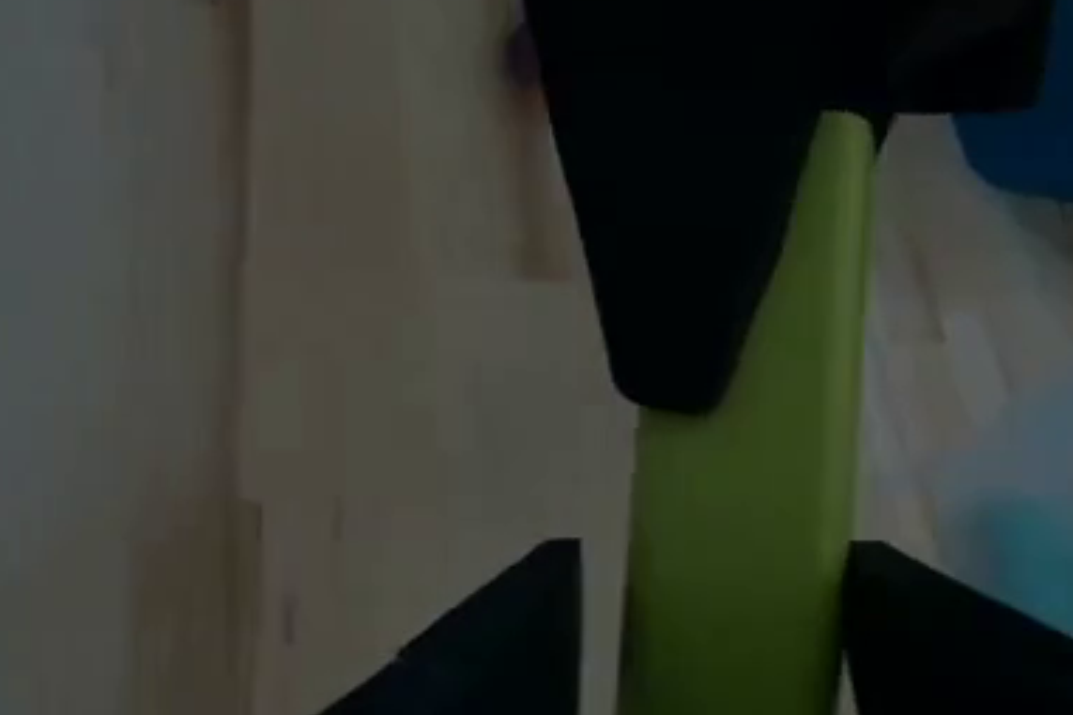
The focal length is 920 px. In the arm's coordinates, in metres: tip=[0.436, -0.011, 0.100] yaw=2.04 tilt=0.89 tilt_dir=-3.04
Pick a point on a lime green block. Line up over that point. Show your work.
Lime green block: pixel (744, 468)
Spot straight below the gripper: (715, 577)
Gap right in the picture: about -0.006 m (as if seen from straight overhead; perspective puts the point's pixel right of the landing spot)
Gap up in the picture: about 0.005 m
Picture right, in the arm's axes = (cos(yaw), sin(yaw)) = (cos(2.04), sin(2.04)) = (-0.452, 0.892)
Picture up, in the arm's axes = (-sin(yaw), cos(yaw)) = (-0.892, -0.452)
Move = gap right * picture right + gap up * picture up = -0.006 * (-0.452, 0.892) + 0.005 * (-0.892, -0.452) = (-0.002, -0.008) m
Goal = tip + move = (0.436, -0.011) + (-0.002, -0.008) = (0.434, -0.019) m
Length of the move = sqrt((-0.002)^2 + (-0.008)^2) = 0.008 m
Already lined up (within 0.02 m)? 0.008 < 0.02, so yes
